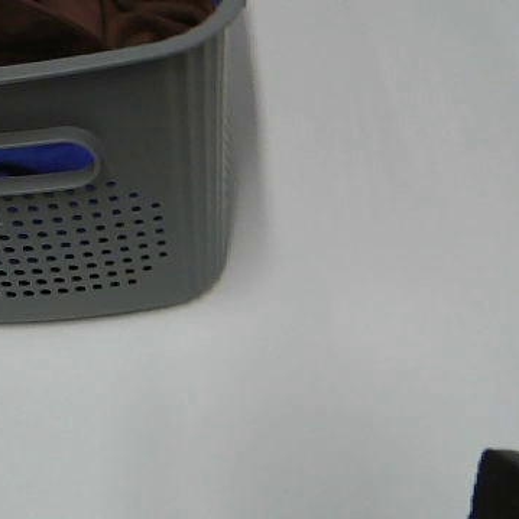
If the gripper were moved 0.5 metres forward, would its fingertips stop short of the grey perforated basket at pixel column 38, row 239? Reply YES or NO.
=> NO
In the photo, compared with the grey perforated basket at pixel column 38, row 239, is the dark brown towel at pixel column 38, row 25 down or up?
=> Up
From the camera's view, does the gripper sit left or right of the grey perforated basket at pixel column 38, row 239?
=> Right
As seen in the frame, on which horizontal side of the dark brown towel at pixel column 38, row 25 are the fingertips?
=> Right
